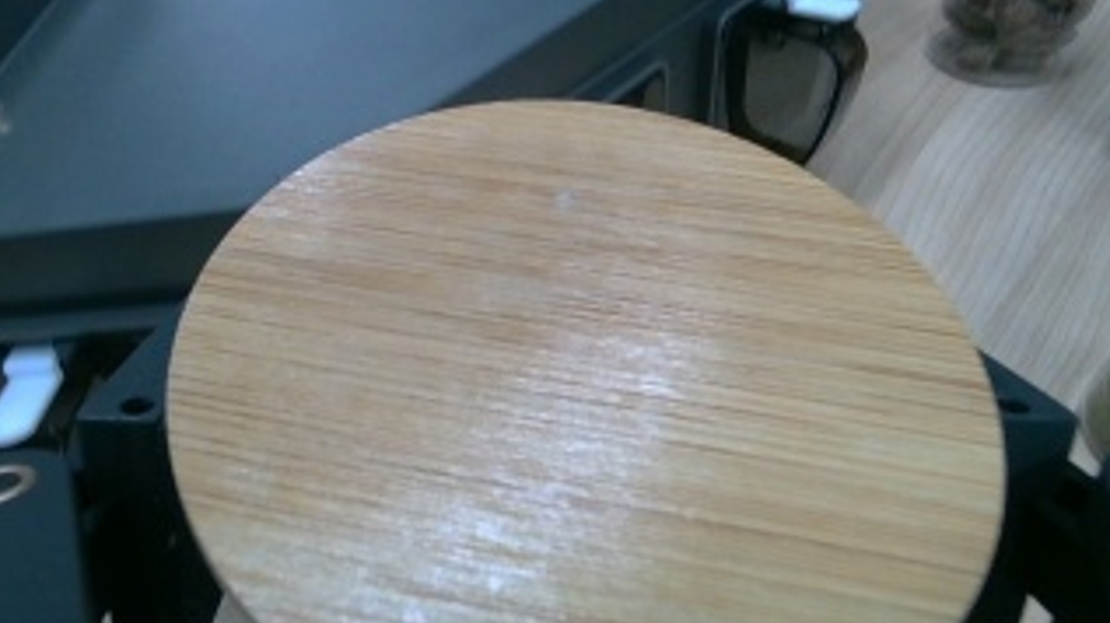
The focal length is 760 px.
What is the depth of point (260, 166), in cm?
19.8
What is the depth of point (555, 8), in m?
0.18
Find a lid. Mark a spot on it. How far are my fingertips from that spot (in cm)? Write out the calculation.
Where the fingertips would meet: at (513, 324), depth: about 11.4 cm
Lid: at (583, 393), depth: about 6.6 cm
Forward = object depth - fingertip depth = 6.6 - 11.4 = -4.8 cm
Right of the fingertips: about 0.2 cm
Down from the fingertips: about 0.3 cm
Straight-line distance = sqrt(forward^2 + right^2 + down^2) = sqrt((-4.8)^2 + 0.2^2 + 0.3^2) = 4.8 cm
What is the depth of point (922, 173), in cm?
31.6
